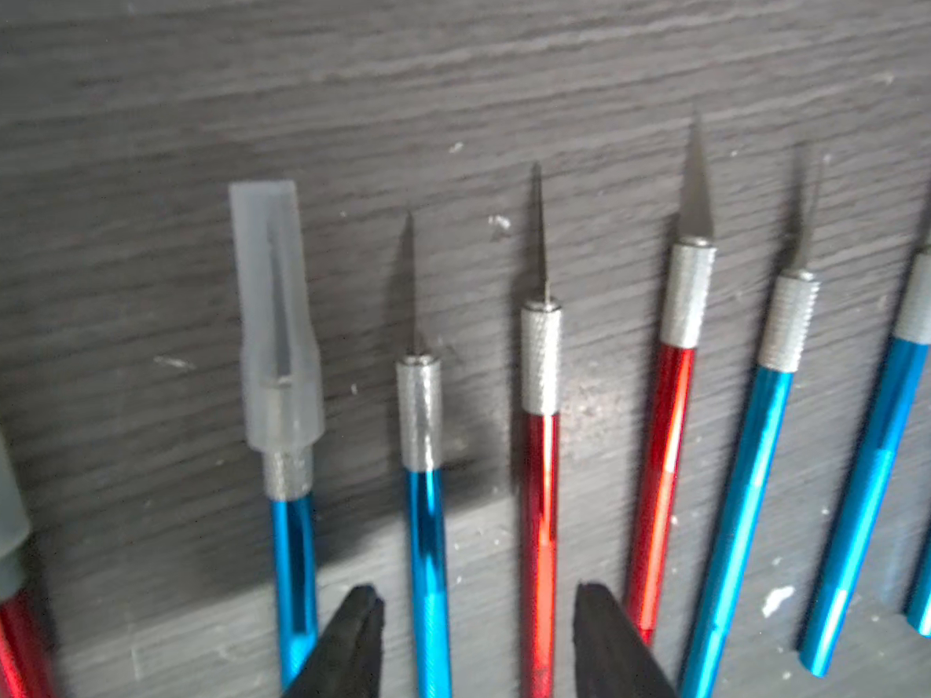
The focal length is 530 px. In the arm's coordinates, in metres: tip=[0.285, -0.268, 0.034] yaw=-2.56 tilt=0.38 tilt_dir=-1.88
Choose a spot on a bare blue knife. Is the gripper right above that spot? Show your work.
Bare blue knife: pixel (427, 563)
Spot straight below the gripper: (451, 574)
Gap right in the picture ~ -0.004 m
Gap up in the picture ~ 0.004 m
Picture right, in the arm's axes = (cos(yaw), sin(yaw)) = (cos(-2.56), sin(-2.56)) = (-0.836, -0.549)
Picture up, in the arm's axes = (-sin(yaw), cos(yaw)) = (0.549, -0.836)
Move = gap right * picture right + gap up * picture up = -0.004 * (-0.836, -0.549) + 0.004 * (0.549, -0.836) = (0.006, -0.001) m
New position = tip + move = (0.285, -0.268) + (0.006, -0.001) = (0.291, -0.269) m
Length of the move = sqrt(0.006**2 + (-0.001)**2) = 0.006 m
Lined up (within 0.02 m)? 0.006 < 0.02, so yes
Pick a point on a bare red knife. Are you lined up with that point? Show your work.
Bare red knife: pixel (538, 563)
Spot straight below the gripper: (451, 574)
Gap right in the picture ~ 0.020 m
Gap up in the picture ~ -0.002 m
Picture right, in the arm's axes = (cos(yaw), sin(yaw)) = (cos(-2.56), sin(-2.56)) = (-0.836, -0.549)
Picture up, in the arm's axes = (-sin(yaw), cos(yaw)) = (0.549, -0.836)
Move = gap right * picture right + gap up * picture up = 0.020 * (-0.836, -0.549) + (-0.002) * (0.549, -0.836) = (-0.018, -0.009) m
New position = tip + move = (0.285, -0.268) + (-0.018, -0.009) = (0.267, -0.277) m
Length of the move = sqrt((-0.018)**2 + (-0.009)**2) = 0.02012 m
Lined up (within 0.02 m)? 0.02012 >= 0.02, so no
